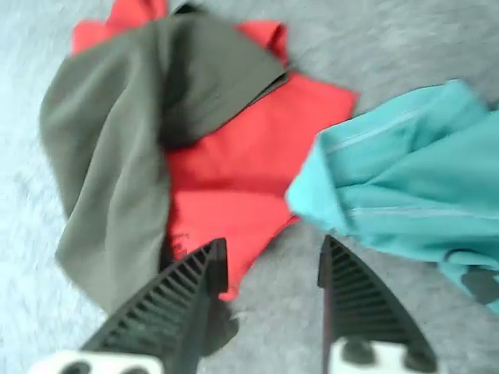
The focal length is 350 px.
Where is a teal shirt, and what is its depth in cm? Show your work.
Location: (401, 178)
Opposite edges: (391, 253), (470, 89)
Apparent size = sqrt((470 - 391)^2 + (253 - 89)^2) = 182 px
Real size: about 10.2 cm
Depth = focal length * real size / apparent size = 350 * 10.2 / 182 = 19.6 cm
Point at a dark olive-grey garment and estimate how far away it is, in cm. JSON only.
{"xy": [170, 79], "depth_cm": 22.9}
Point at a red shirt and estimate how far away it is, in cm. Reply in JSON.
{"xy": [231, 178], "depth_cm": 23.9}
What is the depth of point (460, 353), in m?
0.207
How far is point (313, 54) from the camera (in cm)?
25.2
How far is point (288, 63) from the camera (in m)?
0.257
